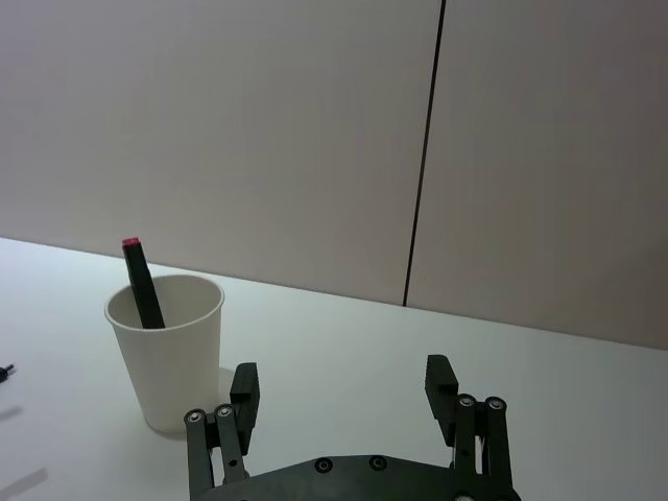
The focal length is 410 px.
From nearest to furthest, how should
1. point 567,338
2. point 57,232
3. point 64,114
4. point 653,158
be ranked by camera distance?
point 653,158 → point 567,338 → point 64,114 → point 57,232

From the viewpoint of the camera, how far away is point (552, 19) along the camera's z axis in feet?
1.24

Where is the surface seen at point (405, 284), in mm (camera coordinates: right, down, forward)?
(98, 44, 544)

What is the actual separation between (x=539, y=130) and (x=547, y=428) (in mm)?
292

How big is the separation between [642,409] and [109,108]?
0.71 meters

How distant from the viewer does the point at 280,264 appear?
58.0cm

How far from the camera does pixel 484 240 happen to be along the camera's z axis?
0.49m

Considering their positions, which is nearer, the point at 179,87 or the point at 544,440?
the point at 544,440

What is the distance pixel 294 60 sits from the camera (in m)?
0.46

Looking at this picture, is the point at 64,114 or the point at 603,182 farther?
the point at 64,114

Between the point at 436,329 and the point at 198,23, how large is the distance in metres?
0.46

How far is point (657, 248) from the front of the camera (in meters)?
0.43

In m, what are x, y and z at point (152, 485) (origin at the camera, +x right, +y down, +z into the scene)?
(-0.135, 0.177, 0.307)

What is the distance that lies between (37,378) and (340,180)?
38.4 cm

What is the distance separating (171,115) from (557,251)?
19.62 inches

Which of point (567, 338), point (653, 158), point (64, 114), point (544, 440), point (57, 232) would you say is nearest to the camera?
point (544, 440)

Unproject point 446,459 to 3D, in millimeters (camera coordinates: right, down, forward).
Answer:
(96, 175, 343)

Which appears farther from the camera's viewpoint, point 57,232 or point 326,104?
point 57,232

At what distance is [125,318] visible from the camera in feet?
1.09

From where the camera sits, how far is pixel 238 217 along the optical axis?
56.4 cm

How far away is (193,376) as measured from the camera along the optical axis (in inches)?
12.86

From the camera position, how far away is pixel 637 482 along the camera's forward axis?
0.33m

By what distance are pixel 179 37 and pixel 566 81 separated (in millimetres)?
425
